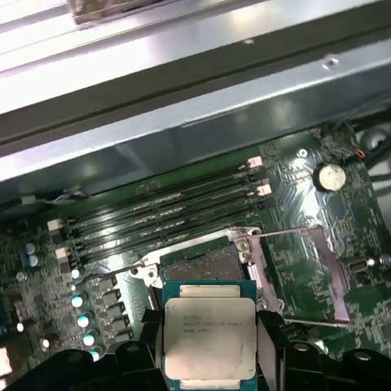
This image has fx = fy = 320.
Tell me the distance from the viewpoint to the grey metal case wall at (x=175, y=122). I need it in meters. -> 0.095 meters
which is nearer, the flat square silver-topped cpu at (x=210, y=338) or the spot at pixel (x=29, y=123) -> the spot at pixel (x=29, y=123)
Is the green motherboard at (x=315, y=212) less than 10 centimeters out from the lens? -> no
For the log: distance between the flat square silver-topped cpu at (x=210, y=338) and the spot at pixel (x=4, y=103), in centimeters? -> 24.7 centimeters
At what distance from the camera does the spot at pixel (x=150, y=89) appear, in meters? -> 0.094 meters
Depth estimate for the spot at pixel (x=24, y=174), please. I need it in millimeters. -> 95 millimeters
